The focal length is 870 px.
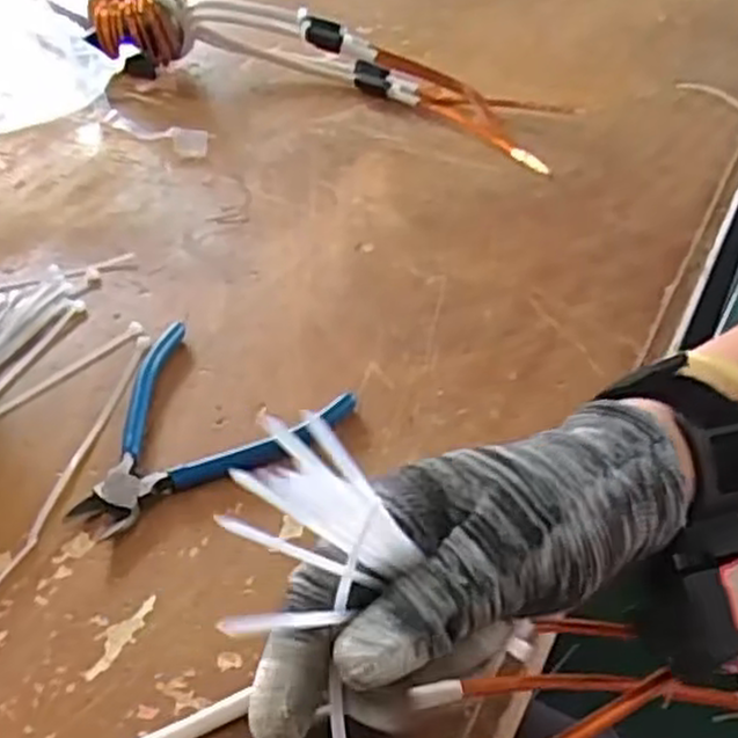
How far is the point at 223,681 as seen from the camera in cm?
33.3

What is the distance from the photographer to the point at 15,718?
31.8 cm

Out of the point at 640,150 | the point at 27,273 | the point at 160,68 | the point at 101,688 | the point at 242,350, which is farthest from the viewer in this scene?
the point at 160,68

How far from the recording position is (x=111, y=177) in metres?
0.640

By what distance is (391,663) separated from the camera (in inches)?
9.41

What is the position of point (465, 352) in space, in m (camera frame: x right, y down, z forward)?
(0.055, -0.009, 0.498)

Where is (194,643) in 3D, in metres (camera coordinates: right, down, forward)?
(-0.072, 0.113, 0.346)

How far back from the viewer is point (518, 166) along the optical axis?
665 mm

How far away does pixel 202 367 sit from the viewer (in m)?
0.479

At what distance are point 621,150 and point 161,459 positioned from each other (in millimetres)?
456

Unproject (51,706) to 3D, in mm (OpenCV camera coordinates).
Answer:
(-122, 130, 322)

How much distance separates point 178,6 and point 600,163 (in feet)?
1.219

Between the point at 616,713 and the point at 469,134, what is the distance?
523mm

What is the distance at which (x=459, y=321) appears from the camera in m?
0.518

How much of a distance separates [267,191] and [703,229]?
0.308 m

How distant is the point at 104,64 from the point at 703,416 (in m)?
0.525

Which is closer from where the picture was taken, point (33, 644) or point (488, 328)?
point (33, 644)

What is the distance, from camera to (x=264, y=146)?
2.253ft

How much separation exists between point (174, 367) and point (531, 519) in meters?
0.279

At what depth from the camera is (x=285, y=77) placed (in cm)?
77.9

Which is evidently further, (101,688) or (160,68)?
(160,68)

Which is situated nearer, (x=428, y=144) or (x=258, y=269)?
(x=258, y=269)

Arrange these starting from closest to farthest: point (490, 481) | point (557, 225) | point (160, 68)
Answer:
point (490, 481) → point (557, 225) → point (160, 68)
